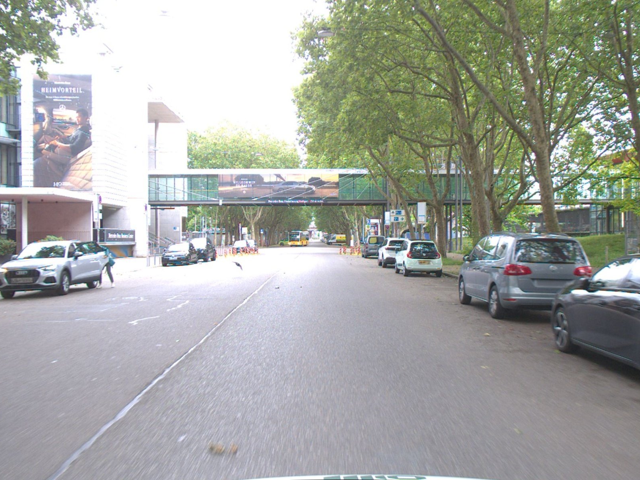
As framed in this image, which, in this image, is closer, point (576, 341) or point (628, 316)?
point (628, 316)

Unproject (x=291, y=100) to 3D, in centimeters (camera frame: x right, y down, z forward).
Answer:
(-207, -947, 4615)

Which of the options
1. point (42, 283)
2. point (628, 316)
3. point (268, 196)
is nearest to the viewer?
point (628, 316)

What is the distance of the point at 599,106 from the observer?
1610 inches

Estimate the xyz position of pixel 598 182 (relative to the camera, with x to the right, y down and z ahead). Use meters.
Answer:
(18.25, -3.62, 41.81)

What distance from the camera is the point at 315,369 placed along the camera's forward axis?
25.1ft

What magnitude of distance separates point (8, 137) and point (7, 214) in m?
5.66

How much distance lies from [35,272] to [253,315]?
29.6 feet

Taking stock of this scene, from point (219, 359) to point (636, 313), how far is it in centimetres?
498

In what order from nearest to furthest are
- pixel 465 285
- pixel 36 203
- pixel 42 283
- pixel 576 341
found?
pixel 576 341
pixel 465 285
pixel 42 283
pixel 36 203

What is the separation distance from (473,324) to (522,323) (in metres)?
1.08

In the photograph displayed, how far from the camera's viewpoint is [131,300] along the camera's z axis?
56.2 ft

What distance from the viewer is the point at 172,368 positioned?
7.69 m

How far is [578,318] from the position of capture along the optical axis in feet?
28.3

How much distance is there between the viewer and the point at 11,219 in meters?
51.2

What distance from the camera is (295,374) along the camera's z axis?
7337 mm

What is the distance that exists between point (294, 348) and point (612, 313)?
4.16 m

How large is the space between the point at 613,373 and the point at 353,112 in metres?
23.8

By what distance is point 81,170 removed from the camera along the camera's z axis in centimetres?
5066

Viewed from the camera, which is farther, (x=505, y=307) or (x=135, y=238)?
(x=135, y=238)

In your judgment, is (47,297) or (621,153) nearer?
(47,297)

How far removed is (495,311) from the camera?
41.8 feet

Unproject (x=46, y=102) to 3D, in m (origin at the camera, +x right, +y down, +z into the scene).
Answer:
(-21.12, -10.12, 50.60)
